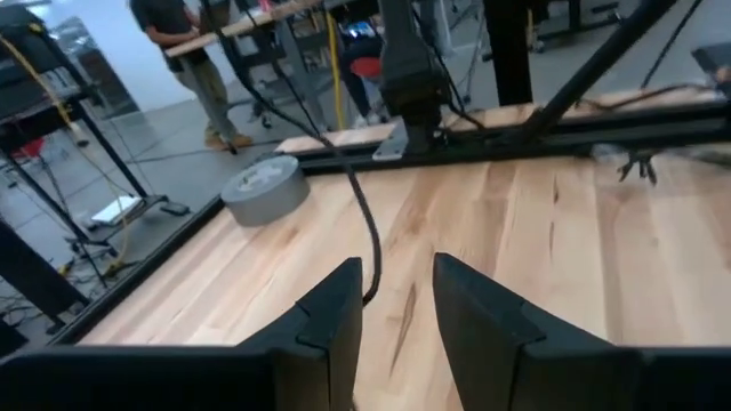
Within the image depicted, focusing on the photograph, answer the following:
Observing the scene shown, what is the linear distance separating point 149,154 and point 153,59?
5.257ft

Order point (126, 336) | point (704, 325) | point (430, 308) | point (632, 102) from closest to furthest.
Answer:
point (704, 325)
point (430, 308)
point (126, 336)
point (632, 102)

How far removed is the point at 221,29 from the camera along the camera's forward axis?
2679 millimetres

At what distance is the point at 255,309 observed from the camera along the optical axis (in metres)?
0.415

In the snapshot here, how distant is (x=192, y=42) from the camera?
2.778 meters

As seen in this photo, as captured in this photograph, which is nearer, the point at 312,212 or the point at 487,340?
the point at 487,340

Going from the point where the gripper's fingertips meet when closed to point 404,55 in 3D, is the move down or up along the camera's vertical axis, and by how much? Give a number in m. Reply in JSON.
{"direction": "up", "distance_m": 0.221}

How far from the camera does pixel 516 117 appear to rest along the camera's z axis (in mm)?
594

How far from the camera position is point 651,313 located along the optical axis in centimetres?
27.0

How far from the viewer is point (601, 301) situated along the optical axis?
29.0 centimetres

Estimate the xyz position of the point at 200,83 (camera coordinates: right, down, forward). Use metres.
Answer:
(-1.423, -1.061, 3.118)

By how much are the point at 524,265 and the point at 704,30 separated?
3159 millimetres

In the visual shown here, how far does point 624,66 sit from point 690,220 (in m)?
2.626

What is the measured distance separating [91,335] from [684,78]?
2.709 m

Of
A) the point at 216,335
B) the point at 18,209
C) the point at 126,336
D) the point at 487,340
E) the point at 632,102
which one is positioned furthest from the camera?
the point at 18,209

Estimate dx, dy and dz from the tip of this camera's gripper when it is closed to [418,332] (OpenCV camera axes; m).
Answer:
(0.034, 0.089, 0.212)

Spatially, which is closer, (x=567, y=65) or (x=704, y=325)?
(x=704, y=325)

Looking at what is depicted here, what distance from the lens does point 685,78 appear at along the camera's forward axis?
1.979 m

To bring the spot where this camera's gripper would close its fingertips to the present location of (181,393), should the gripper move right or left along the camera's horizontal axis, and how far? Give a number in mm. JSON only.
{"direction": "left", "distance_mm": 28}

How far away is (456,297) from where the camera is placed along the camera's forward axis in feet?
0.293

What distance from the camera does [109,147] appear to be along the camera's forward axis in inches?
100.61

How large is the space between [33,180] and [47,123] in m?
0.368

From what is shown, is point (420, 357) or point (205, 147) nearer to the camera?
point (420, 357)

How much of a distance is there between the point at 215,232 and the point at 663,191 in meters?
0.596

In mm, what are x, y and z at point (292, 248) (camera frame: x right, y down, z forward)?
(-100, 52, 493)

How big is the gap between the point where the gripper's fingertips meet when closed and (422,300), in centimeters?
25.3

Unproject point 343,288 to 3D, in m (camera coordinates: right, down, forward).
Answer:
(-0.005, 0.017, 0.080)
